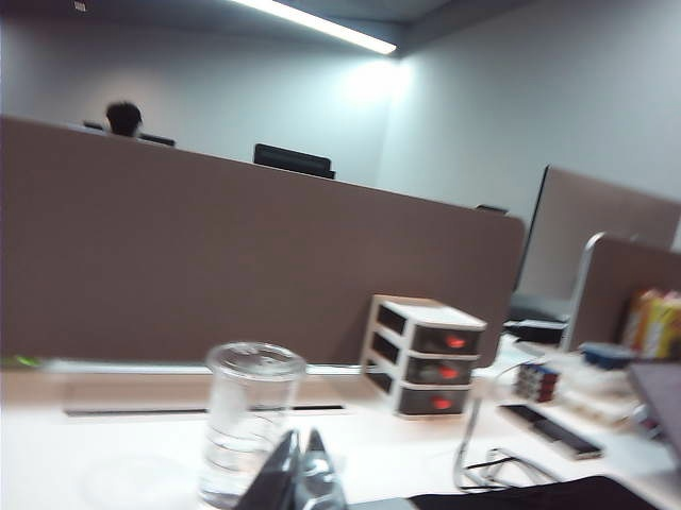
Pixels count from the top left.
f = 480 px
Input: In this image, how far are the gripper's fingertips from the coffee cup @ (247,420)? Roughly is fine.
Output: ~37 cm
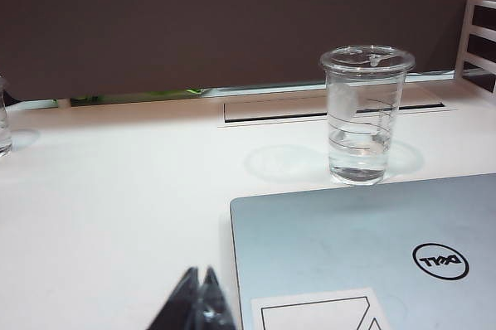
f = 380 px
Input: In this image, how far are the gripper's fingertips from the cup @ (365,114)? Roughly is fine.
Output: ~34 cm
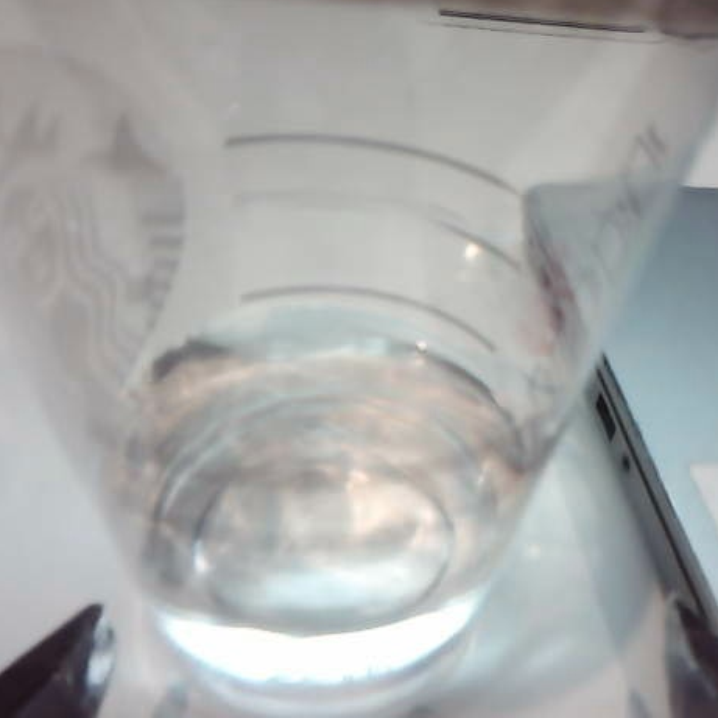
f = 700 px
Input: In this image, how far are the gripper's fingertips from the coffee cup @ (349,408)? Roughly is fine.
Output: ~9 cm
